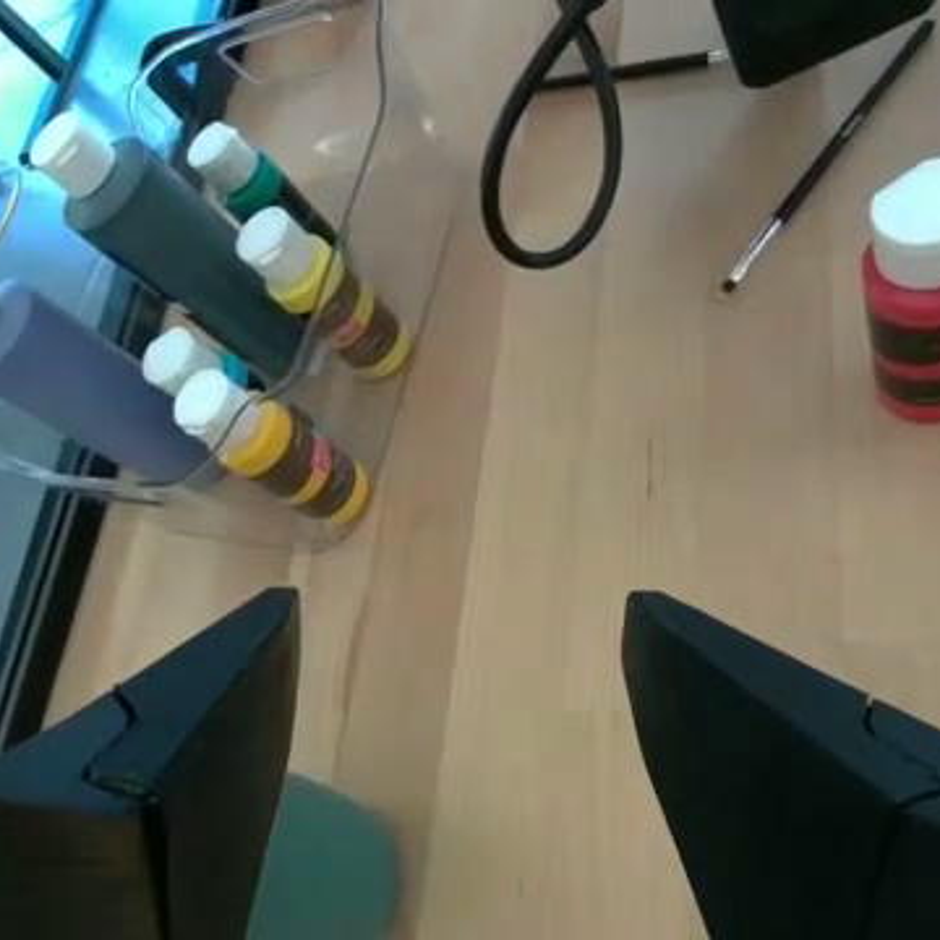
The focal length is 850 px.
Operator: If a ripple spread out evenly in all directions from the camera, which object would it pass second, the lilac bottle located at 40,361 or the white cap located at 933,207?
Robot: the lilac bottle
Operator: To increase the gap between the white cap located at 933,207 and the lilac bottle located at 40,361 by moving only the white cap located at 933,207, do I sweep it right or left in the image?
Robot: right
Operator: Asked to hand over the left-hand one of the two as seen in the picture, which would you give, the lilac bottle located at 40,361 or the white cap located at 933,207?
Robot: the lilac bottle
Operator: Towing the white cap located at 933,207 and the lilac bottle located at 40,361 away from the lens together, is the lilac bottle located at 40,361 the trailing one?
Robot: no
